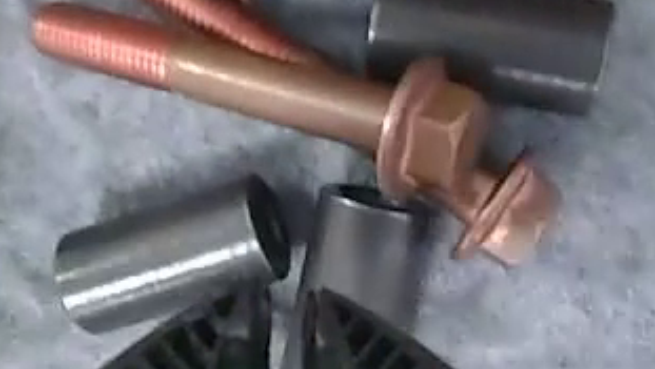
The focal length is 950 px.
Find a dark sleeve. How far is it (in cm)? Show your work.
Location: (491, 39)
Edge pixels: (371, 7), (603, 57)
Size in the image = √((603 − 371)² + (57 − 7)²) = 237 px
Real size ≈ 3.4 cm
Distance from the camera = focal length × real size / size in the image = 950 × 3.4 / 237 = 13.6 cm
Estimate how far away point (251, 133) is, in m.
0.161
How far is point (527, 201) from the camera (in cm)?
14.2
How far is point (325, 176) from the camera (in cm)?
16.0
